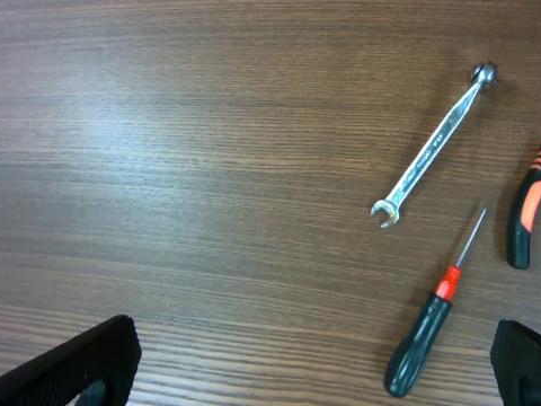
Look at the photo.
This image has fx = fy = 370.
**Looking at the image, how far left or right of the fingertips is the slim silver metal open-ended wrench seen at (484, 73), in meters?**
0.108 m right

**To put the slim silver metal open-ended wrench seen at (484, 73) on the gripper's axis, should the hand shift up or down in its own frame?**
up

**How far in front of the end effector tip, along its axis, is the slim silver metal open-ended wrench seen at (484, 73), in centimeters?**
17.6 cm

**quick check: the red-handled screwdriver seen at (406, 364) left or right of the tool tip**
right

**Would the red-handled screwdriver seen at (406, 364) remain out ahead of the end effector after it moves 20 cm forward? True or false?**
false

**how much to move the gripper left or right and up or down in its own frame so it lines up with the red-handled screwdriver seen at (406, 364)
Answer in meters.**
0.062 m right, then 0.133 m down

